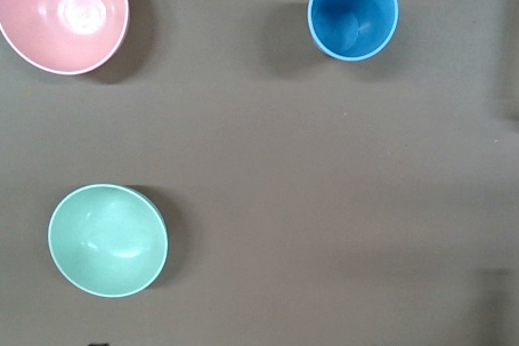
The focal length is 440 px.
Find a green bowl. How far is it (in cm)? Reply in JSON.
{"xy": [107, 234], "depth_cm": 54.6}
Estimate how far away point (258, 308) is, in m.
0.58
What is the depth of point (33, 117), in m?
0.52
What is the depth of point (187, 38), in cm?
50.5
